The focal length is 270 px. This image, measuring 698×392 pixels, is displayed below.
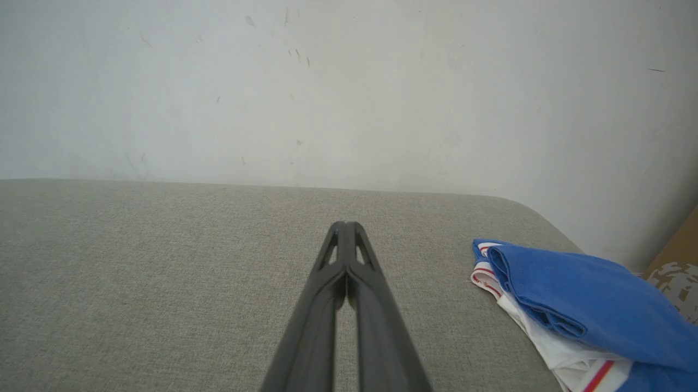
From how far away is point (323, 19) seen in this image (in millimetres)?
447

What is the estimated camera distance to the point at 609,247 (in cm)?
63.7

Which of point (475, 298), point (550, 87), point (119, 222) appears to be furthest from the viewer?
point (550, 87)

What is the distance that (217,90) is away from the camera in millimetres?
512

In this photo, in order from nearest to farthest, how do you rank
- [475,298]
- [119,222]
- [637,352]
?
[637,352] < [475,298] < [119,222]

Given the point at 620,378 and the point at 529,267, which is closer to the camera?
the point at 620,378

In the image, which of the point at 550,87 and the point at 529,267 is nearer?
the point at 529,267

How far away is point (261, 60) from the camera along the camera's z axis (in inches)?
18.98

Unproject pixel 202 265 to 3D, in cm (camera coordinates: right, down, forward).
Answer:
(-14.6, 4.9, 26.6)

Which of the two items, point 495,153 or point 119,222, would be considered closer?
point 119,222

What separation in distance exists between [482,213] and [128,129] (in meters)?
0.710

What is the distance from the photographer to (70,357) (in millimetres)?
183

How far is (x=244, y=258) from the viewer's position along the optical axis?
0.280m

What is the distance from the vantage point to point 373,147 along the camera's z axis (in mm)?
547

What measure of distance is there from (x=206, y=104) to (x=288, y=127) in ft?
0.545

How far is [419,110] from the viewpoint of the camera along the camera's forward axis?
0.507 metres

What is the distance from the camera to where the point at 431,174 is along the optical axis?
1.860 ft

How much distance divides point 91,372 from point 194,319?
7.0cm

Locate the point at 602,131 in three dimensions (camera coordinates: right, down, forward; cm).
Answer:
(48.3, -16.3, 49.7)

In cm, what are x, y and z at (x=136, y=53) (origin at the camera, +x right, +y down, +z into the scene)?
(-39.6, -30.4, 48.5)

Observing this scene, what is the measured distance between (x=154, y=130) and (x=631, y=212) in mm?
1061

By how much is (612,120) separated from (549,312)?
50.3 cm

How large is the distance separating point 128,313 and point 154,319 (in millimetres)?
24
